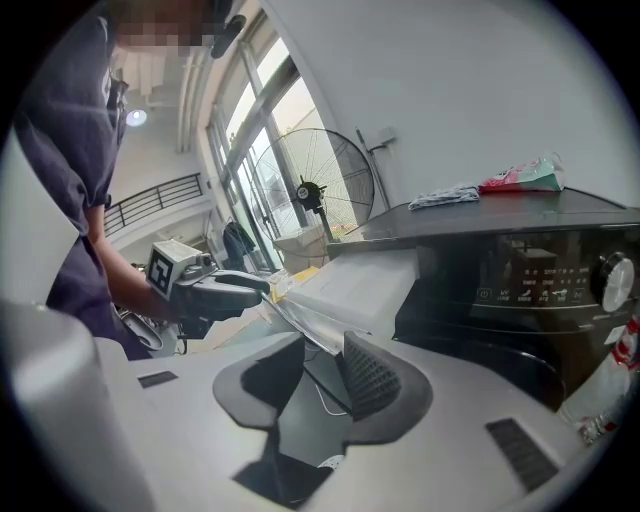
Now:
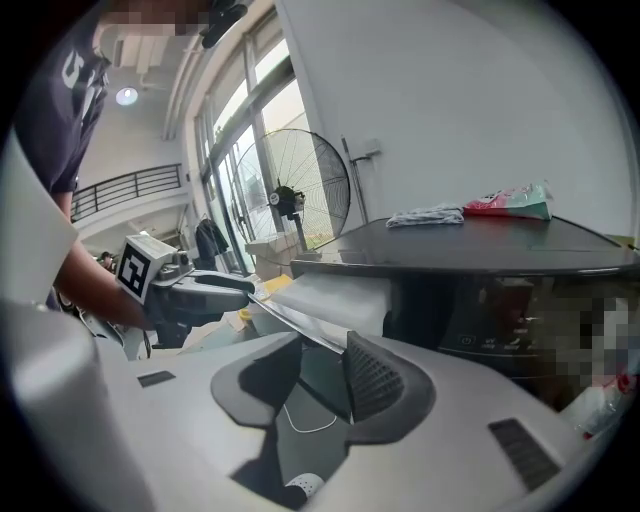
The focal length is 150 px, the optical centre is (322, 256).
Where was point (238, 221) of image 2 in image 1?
[262, 221]
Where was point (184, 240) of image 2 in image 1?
[212, 244]
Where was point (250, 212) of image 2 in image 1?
[273, 211]
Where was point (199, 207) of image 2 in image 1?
[223, 211]
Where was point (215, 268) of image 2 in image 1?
[243, 267]
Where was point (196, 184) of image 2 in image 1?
[217, 190]
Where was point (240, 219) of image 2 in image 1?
[264, 219]
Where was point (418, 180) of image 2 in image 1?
[436, 163]
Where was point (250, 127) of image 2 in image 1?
[263, 130]
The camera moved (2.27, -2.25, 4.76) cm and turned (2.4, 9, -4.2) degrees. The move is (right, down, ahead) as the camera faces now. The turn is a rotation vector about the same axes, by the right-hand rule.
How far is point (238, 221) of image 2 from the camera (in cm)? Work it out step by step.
Match in image 1: (262, 221)
Lens distortion: too large to triangulate
Depth: about 246.6 cm
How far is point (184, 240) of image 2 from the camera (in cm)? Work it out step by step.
Match in image 1: (212, 244)
Lens distortion: too large to triangulate
Depth: about 370.3 cm
